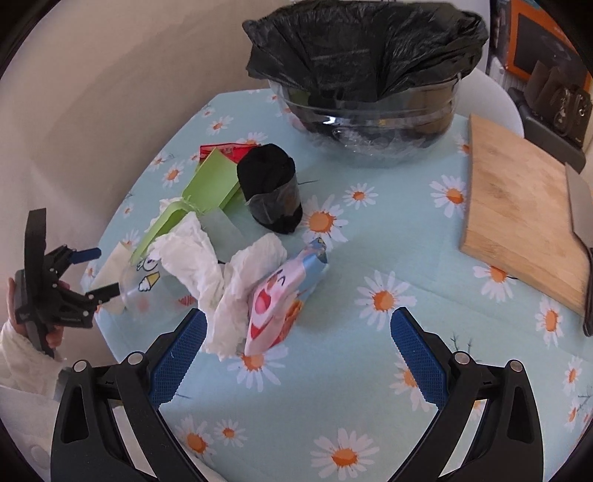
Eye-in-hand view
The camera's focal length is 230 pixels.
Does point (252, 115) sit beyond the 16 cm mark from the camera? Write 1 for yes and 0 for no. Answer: 1
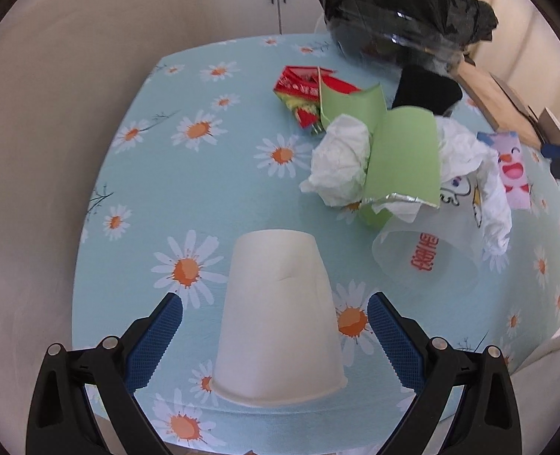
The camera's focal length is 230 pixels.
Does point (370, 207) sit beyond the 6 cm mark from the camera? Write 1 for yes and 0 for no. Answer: 1
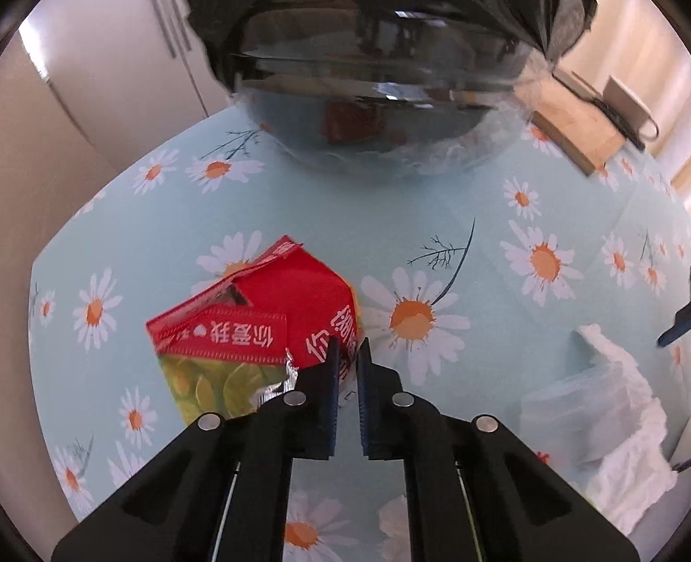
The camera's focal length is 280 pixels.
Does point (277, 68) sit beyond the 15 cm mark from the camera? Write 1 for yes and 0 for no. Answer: 0
